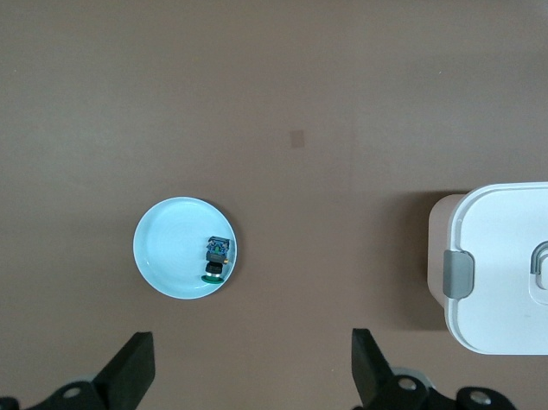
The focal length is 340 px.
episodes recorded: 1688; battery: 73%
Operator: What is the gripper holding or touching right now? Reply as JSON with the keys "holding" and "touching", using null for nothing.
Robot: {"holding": null, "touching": null}
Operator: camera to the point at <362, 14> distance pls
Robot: The camera is 55.8 centimeters from the point at <362, 14>.
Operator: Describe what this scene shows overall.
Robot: The camera looks down at a plain brownish surface with a light blue round plate on the left and a small toy-like figure with a green base lying on it. A white lidded container with grey latches sits at the right edge, partly out of view. Two dark gripper fingers show along the bottom.
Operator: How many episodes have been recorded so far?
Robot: So far, 1688 episodes have been recorded.
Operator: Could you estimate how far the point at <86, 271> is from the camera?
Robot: 62.0 centimeters from the camera.
